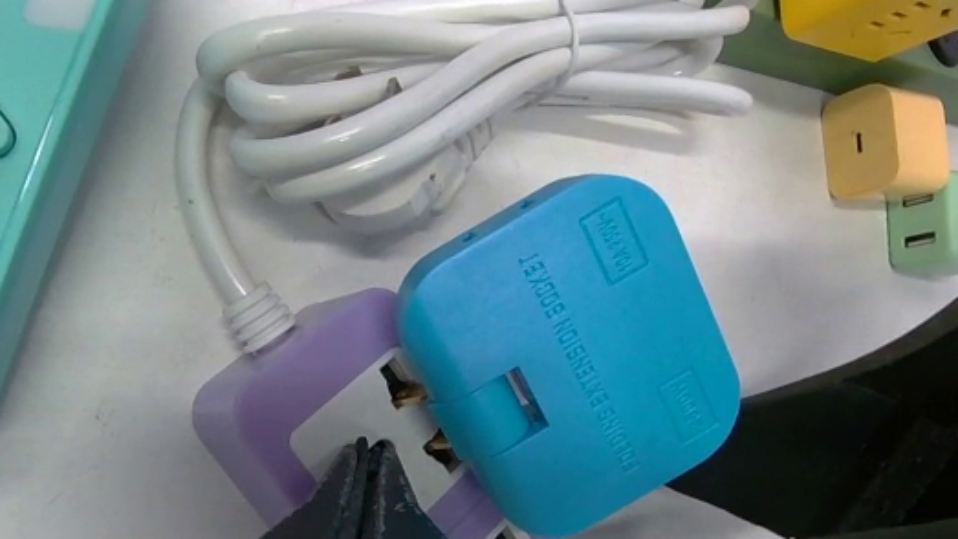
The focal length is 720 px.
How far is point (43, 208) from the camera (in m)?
0.12
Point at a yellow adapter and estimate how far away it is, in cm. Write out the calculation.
Position in the image: (885, 136)
Edges: (824, 149), (946, 135)
Size in pixels = √((946 - 824)² + (149 - 135)²) = 123 px
Physical size ≈ 4.6 cm
Distance = focal length × physical size / size in pixels = 720 × 4.6 / 123 = 26.9 cm
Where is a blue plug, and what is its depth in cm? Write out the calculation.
Position in the image: (559, 336)
Edges: (496, 217), (652, 488)
Size in pixels = √((652 - 496)² + (488 - 217)²) = 313 px
Physical size ≈ 6.5 cm
Distance = focal length × physical size / size in pixels = 720 × 6.5 / 313 = 15.0 cm
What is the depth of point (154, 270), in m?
0.16
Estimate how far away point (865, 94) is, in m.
0.28
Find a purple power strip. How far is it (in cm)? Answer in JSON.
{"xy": [250, 409], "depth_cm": 14.3}
